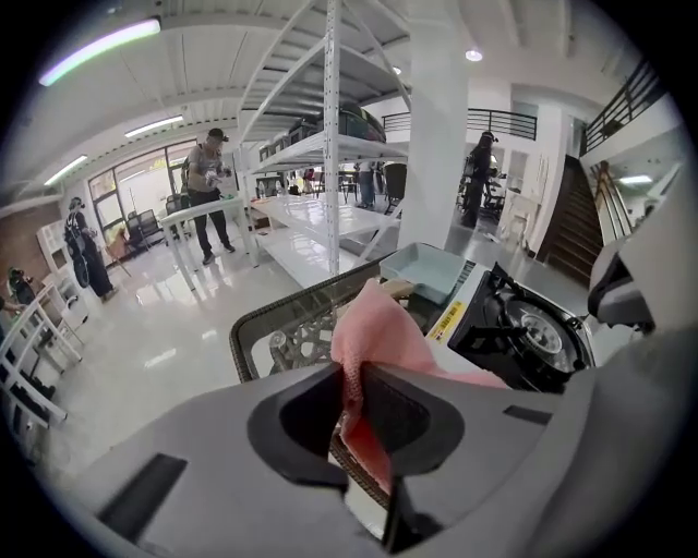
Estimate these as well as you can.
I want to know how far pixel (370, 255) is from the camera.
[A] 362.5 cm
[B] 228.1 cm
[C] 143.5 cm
C

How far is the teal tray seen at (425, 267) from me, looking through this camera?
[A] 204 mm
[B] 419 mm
B

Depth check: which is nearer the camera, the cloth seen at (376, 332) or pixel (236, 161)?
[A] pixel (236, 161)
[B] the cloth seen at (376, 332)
B

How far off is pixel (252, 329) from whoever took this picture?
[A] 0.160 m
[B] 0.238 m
B

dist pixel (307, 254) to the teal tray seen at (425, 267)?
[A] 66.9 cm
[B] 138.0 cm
B

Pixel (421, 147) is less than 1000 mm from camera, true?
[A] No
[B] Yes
B

